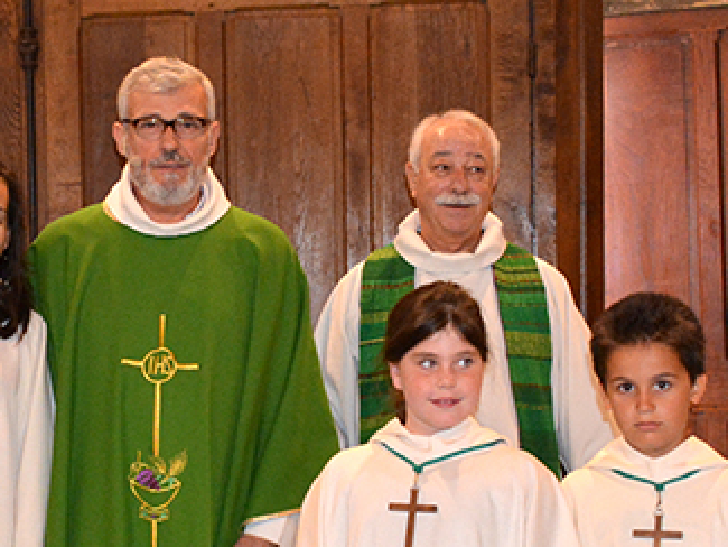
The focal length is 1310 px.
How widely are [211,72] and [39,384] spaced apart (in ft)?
5.91

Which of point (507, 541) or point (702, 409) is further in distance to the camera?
point (702, 409)

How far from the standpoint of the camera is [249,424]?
331cm

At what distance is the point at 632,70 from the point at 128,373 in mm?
3169

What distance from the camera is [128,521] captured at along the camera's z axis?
10.6 feet

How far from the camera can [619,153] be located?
5.69 m

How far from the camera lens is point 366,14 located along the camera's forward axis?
181 inches

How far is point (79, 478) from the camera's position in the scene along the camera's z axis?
3.22 metres

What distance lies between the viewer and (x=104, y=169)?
469 centimetres

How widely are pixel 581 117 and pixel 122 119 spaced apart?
5.95ft

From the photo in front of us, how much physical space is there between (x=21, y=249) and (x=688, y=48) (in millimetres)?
3439

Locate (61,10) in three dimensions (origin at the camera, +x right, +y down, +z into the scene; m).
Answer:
(-1.09, -0.95, 4.68)

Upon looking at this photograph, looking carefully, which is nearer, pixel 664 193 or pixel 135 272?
pixel 135 272

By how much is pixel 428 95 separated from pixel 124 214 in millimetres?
1561

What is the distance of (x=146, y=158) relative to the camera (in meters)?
3.27

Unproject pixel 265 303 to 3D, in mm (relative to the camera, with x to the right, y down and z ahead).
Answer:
(-255, 78, 3373)

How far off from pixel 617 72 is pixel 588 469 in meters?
3.12

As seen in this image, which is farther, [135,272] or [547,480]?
[135,272]

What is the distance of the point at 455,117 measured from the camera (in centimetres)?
369

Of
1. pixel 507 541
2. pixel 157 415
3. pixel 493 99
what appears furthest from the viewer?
pixel 493 99

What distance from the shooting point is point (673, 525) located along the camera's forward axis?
2.78 m

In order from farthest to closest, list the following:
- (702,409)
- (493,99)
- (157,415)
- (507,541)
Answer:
1. (702,409)
2. (493,99)
3. (157,415)
4. (507,541)

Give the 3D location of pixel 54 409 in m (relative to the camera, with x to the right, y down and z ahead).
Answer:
(-0.77, 0.34, 3.24)
